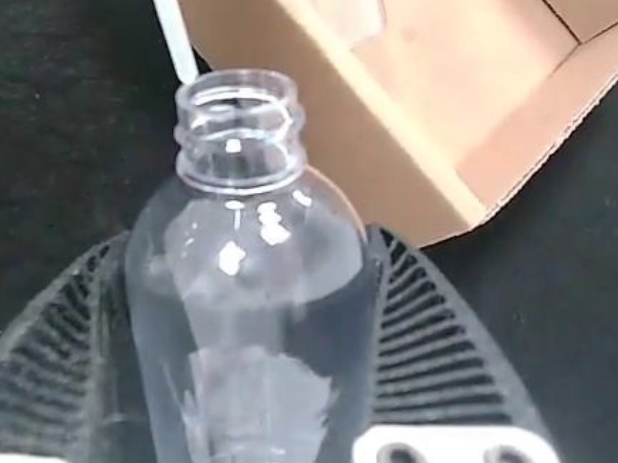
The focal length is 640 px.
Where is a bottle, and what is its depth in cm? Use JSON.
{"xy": [253, 274], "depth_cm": 10.3}
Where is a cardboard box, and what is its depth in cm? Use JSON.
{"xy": [527, 4], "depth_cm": 26.7}
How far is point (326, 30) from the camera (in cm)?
16.7
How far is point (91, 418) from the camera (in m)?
0.093
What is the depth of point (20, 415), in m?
0.088
